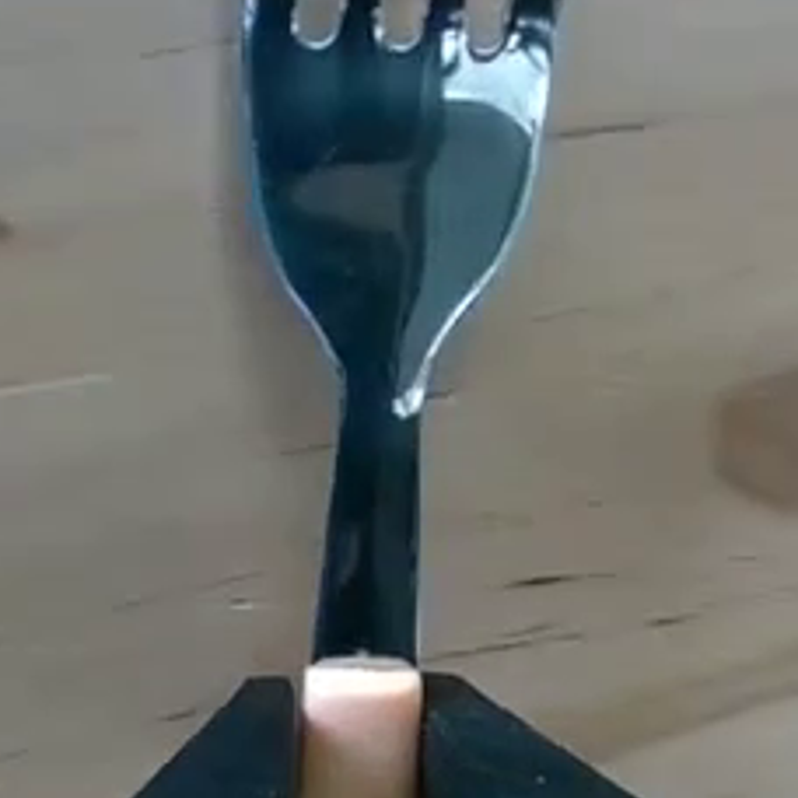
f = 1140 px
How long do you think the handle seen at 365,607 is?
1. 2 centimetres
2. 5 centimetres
1
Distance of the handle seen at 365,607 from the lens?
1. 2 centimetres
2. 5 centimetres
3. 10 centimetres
3
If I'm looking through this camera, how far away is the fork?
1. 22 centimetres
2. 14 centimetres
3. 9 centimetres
3
